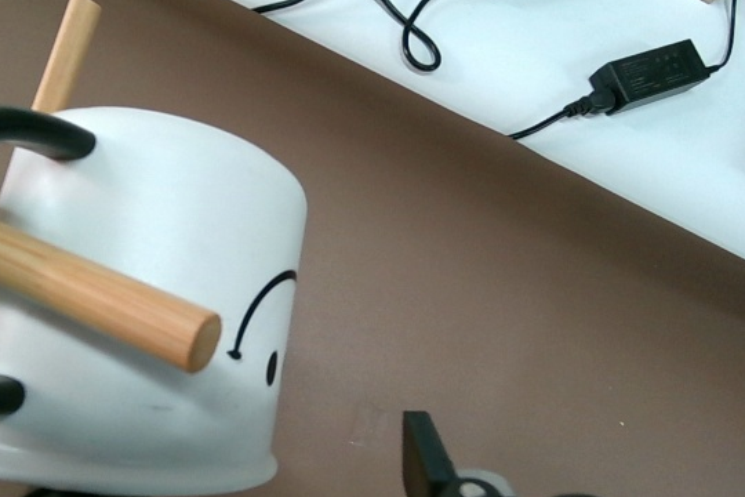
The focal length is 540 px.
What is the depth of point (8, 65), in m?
0.430
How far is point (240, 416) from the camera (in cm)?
13.5
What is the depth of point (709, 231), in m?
0.515
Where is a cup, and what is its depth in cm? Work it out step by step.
Location: (175, 205)
Edge pixels: (87, 490), (131, 109)
Span in the image = √((131 − 87)² + (490 − 109)²) = 384 px
True span ≈ 8.9 cm
Depth = focal length × true span ÷ span in the image = 540 × 8.9 ÷ 384 = 12.5 cm
